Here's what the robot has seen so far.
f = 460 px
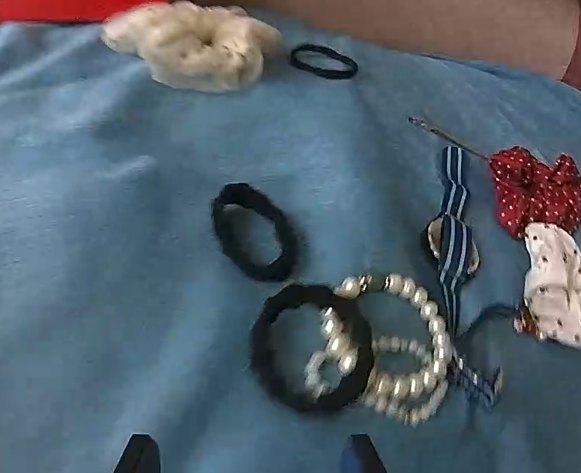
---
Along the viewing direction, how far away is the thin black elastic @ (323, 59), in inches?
15.2
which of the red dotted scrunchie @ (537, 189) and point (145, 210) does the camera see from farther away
red dotted scrunchie @ (537, 189)
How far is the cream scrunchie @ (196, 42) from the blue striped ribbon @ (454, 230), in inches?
8.5
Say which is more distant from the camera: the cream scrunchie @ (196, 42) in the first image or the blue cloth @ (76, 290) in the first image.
cream scrunchie
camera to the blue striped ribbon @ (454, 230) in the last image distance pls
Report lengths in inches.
10.8
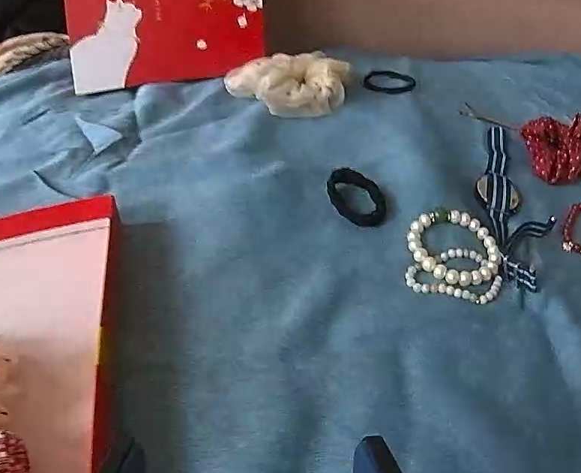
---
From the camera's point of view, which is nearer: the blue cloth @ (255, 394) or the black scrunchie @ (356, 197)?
blue cloth
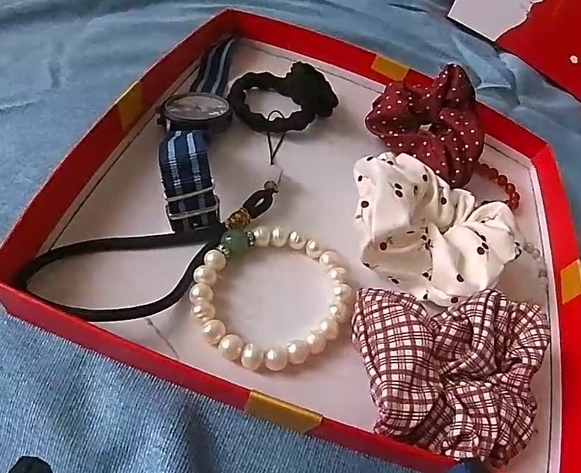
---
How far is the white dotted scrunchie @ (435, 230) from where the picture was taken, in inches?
7.9
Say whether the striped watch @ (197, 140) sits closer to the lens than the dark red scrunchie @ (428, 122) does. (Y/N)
Y.
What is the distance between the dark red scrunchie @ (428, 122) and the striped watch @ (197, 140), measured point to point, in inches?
5.8
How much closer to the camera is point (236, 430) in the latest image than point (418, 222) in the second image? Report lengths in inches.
6.4
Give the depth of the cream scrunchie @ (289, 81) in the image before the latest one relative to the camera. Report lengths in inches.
17.5
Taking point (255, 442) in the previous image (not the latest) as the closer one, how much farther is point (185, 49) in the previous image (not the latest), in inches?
11.3
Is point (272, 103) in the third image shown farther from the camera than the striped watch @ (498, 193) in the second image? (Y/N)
N.
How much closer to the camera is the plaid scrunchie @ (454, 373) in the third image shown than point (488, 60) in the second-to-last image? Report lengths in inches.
17.2
